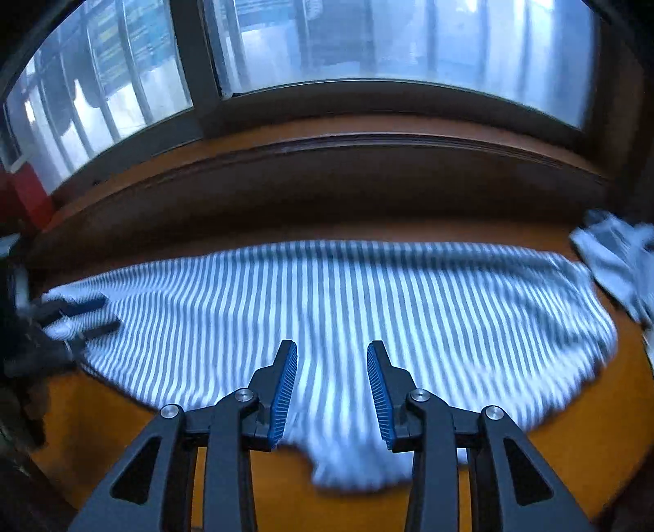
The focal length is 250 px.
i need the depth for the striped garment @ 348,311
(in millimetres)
194mm

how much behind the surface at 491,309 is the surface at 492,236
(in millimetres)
57mm

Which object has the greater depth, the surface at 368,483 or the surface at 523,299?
The surface at 523,299

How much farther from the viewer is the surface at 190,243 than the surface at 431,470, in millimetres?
220mm

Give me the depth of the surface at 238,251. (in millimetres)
235mm

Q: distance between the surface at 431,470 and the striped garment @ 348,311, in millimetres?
150mm

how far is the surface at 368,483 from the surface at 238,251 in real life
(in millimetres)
224mm

